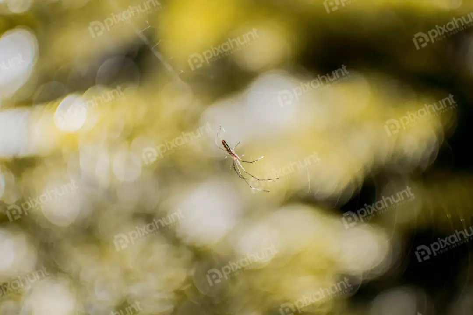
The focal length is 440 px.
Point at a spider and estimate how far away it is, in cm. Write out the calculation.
Position in the image: (238, 161)
Edge pixels: (217, 132), (266, 191)
Apparent size = √((266 − 217)² + (191 − 132)²) = 77 px
Real size ≈ 2.9 cm
Depth = focal length × real size ÷ apparent size = 440 × 2.9 ÷ 77 = 16.6 cm
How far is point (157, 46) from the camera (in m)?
0.155
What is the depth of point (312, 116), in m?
0.160
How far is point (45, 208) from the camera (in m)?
0.183
